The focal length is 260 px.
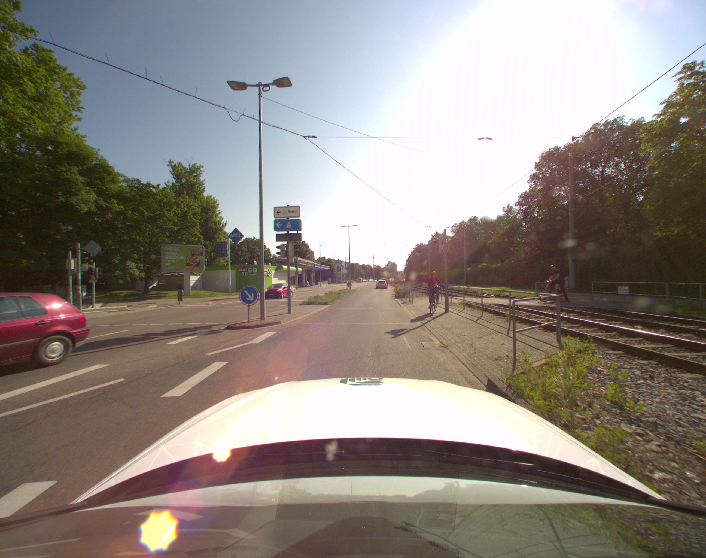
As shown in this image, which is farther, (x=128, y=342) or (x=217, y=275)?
(x=217, y=275)

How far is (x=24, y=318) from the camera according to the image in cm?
474

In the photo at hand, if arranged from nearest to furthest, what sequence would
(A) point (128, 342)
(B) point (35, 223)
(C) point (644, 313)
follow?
(A) point (128, 342)
(C) point (644, 313)
(B) point (35, 223)

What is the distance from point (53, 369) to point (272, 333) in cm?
411

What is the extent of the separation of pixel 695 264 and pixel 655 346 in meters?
12.4

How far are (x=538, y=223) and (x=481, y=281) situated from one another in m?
10.3

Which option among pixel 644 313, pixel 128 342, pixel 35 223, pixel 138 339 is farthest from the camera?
pixel 35 223

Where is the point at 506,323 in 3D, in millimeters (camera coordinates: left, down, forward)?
(-4406, 1353, 7849)

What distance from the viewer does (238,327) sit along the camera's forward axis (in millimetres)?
8405

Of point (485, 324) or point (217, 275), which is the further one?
point (217, 275)

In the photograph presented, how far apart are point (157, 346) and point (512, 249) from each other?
55401 mm

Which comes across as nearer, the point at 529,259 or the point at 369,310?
the point at 369,310

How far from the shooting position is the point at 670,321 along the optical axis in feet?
28.1

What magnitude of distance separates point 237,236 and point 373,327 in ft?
95.6

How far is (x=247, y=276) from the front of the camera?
3578 cm

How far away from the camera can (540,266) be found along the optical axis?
82.0ft

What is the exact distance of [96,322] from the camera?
5.60 meters

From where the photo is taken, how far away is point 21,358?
448 centimetres

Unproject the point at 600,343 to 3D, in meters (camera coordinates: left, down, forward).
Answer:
(-5.35, 1.45, 5.83)

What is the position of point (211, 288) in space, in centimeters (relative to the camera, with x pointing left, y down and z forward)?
(2016, 152, 3628)

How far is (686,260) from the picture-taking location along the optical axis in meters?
13.3

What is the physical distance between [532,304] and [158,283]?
38942 mm

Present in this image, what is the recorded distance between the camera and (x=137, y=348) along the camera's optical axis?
19.7 feet
